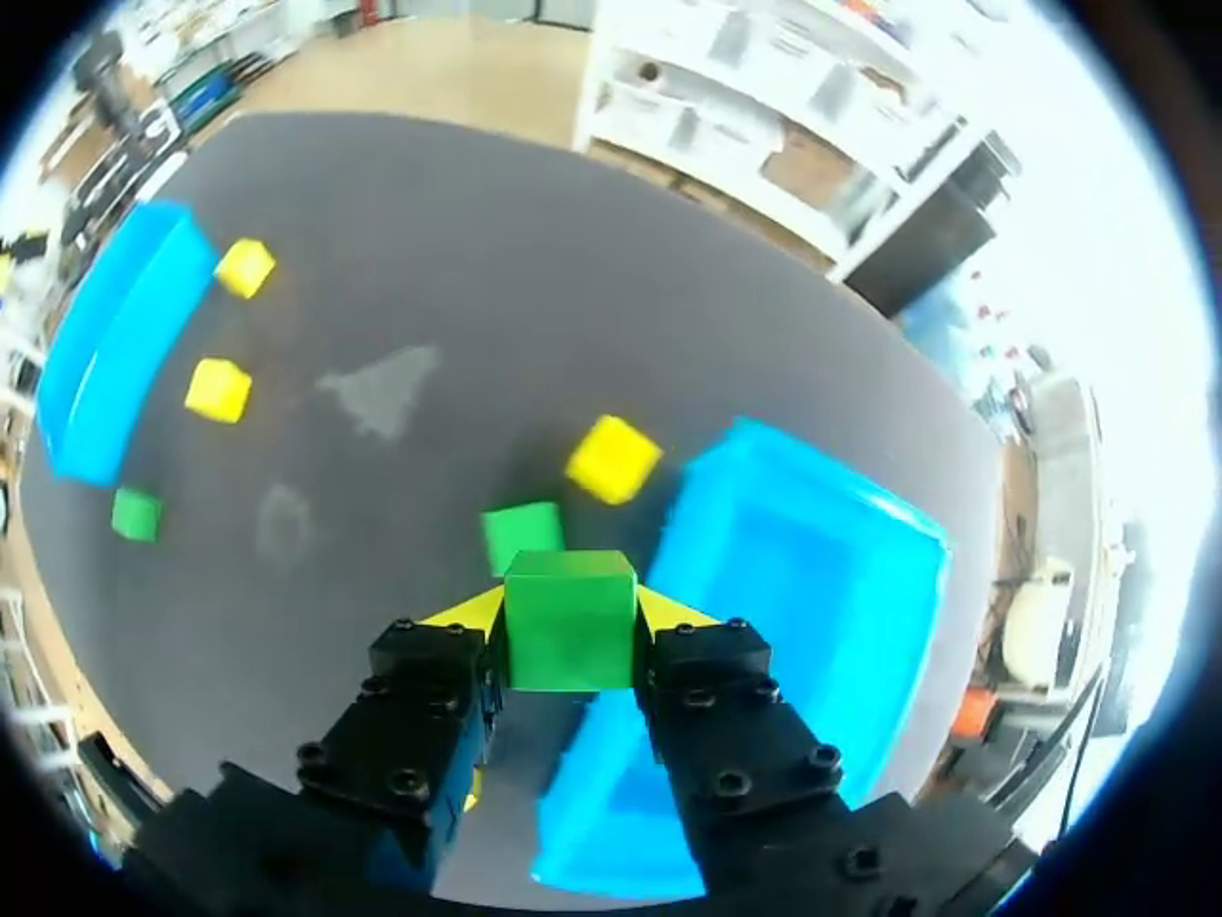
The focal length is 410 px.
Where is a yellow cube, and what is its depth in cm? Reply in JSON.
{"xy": [617, 457], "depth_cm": 18.5}
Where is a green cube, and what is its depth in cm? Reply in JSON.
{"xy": [569, 600], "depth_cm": 9.3}
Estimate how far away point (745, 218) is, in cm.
123.3
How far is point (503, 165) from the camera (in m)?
0.26
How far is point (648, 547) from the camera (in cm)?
20.6
